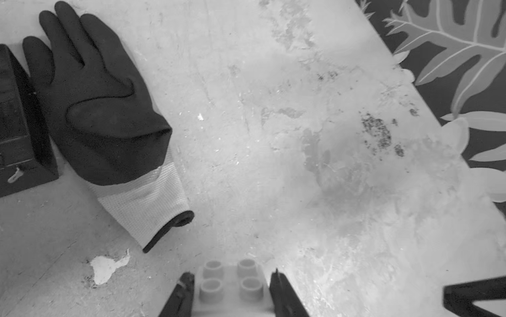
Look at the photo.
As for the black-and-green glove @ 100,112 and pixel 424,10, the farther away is pixel 424,10.
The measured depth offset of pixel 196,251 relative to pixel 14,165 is 7.0 cm.
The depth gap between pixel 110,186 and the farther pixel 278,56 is 15.5 cm.
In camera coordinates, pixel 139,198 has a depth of 19.2 cm.
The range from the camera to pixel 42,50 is 19.7 cm.
